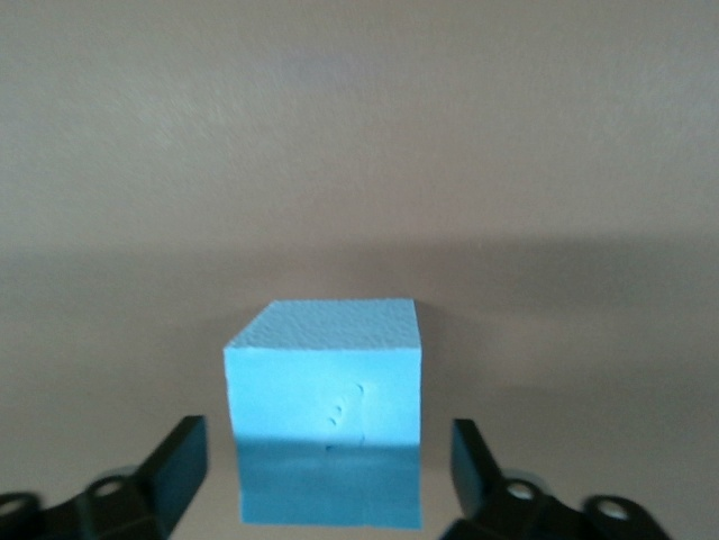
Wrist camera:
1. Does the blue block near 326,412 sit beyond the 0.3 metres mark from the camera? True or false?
False
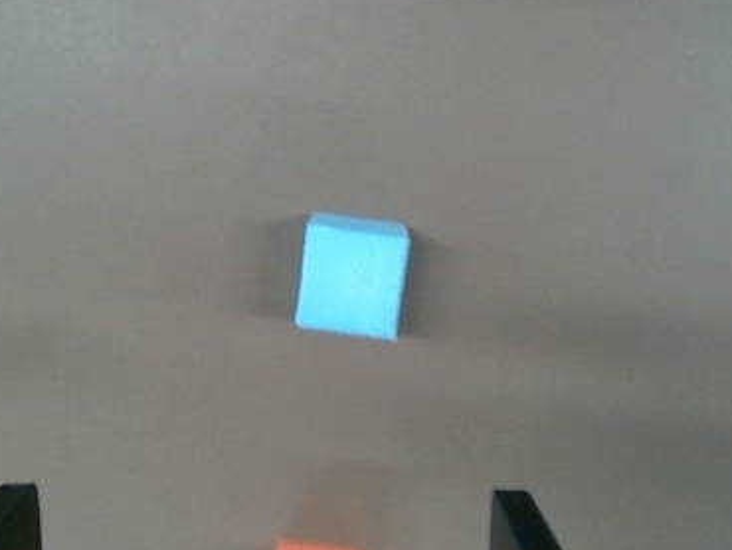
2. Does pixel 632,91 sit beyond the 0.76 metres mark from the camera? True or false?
False
